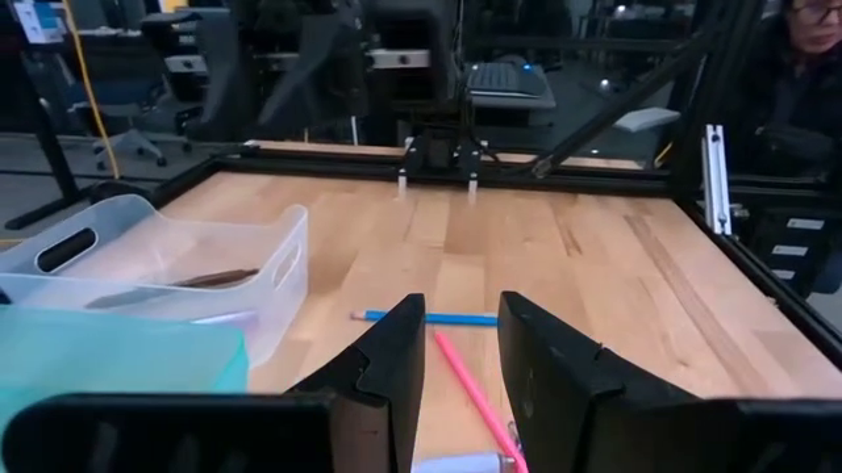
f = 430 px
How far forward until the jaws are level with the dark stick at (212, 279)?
Approximately 271 mm.
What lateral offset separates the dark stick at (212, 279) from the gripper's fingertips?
214 mm to the left.
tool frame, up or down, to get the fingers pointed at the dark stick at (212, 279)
Down.
